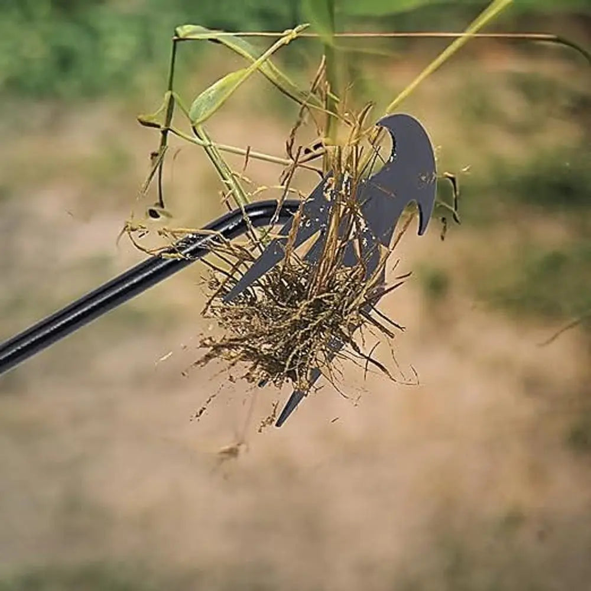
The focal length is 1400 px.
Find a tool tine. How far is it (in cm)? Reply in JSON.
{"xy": [278, 245], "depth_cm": 75.1}
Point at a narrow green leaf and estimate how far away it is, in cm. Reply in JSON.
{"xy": [251, 57], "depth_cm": 83.4}
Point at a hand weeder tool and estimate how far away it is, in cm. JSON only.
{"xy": [373, 208], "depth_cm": 75.6}
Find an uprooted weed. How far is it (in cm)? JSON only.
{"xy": [300, 306], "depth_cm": 77.0}
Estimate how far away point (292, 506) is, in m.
1.233
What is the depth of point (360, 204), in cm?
74.7
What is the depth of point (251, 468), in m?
1.247
